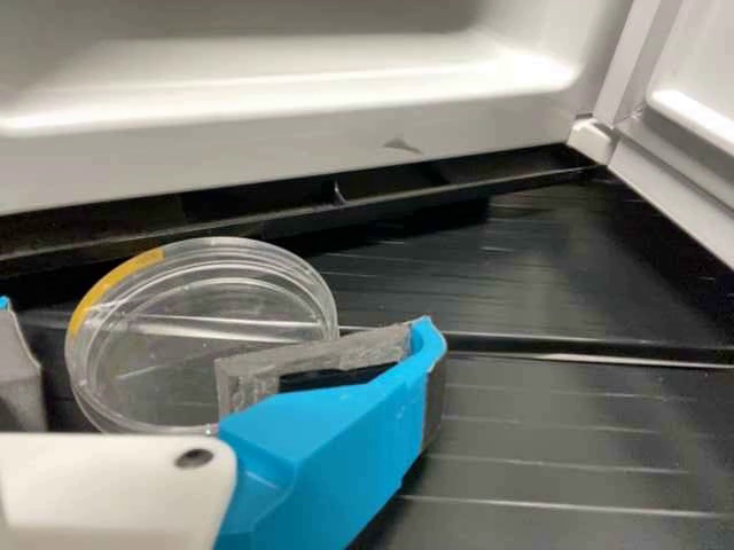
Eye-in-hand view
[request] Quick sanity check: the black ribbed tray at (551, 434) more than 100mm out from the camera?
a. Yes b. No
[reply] a
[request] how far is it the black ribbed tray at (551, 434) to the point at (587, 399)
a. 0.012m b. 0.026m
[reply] b
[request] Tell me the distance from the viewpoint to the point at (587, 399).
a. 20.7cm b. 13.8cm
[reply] a
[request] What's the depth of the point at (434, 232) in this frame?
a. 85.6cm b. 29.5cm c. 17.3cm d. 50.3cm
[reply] b
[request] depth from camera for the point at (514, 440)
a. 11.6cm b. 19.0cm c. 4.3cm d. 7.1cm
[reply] b
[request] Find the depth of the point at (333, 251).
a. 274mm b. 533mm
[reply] a
